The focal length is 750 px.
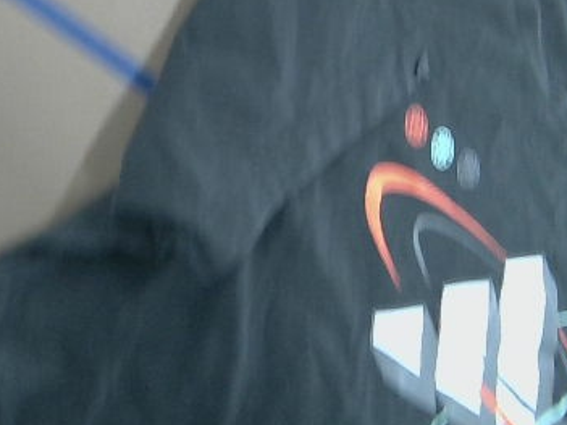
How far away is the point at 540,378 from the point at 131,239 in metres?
0.281

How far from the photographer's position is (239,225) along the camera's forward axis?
1.172ft

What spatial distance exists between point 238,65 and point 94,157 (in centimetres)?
8.6

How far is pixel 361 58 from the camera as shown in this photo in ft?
1.325

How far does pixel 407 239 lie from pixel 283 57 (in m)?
0.126

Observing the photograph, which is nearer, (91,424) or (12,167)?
(12,167)

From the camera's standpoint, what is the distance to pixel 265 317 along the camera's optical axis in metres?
0.376

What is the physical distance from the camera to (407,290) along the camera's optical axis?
0.426m

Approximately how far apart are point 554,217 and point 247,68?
0.768 ft

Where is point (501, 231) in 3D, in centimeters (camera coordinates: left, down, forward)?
(-12.9, 1.1, 46.3)

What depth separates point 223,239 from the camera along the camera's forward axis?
1.150ft

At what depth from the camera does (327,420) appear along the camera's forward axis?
0.395 meters

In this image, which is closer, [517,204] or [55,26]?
[55,26]

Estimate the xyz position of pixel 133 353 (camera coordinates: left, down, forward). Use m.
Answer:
(0.067, 0.063, 0.337)

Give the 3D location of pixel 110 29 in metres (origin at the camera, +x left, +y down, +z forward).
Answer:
(0.078, -0.082, 0.329)

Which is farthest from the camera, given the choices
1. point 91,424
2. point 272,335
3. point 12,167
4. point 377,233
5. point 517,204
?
point 517,204

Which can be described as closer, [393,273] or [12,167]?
[12,167]

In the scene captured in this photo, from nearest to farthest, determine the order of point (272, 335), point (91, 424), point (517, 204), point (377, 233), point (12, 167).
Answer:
point (12, 167)
point (91, 424)
point (272, 335)
point (377, 233)
point (517, 204)

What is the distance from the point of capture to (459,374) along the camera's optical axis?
0.446 meters

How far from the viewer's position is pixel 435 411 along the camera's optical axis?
435 mm

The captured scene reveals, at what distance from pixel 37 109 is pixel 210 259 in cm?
10.3

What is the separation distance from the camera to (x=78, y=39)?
0.320 metres

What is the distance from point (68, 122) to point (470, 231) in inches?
9.68
